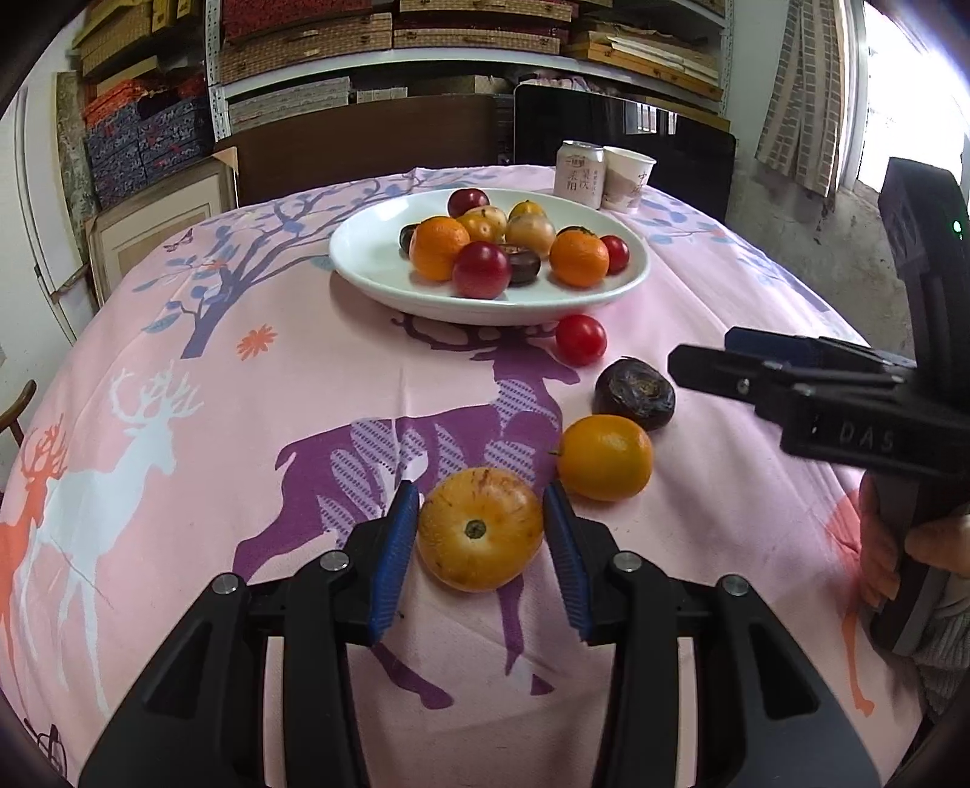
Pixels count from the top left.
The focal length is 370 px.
Left/right direction to push the dark fruit at pixel (634,393) to the white plate at pixel (376,267): left.
Looking at the image, the yellow-orange fruit at pixel (481,529) is positioned relative to the dark fruit at pixel (634,393) in this vertical direction: down.
The way the yellow-orange fruit at pixel (481,529) must go, vertically in the frame, to land at the white plate at pixel (376,267) is up.
from the camera's view, the yellow-orange fruit at pixel (481,529) is, relative to the dark fruit at pixel (634,393), on the left.
The paper cup, compared to the yellow-orange fruit at pixel (481,529), appears on the right side in the image.
The photo shows the red fruit at pixel (581,340), relative to the white plate at pixel (376,267), on the right.
The displacement taking the white plate at pixel (376,267) to the drink can at pixel (579,173), expressed in the camera's left/right, up/down and forward/back, is 20.6 cm right, 17.4 cm up and 11.3 cm forward.
the depth move for the paper cup to reach the dark fruit at pixel (634,393), relative to the camera, is closer
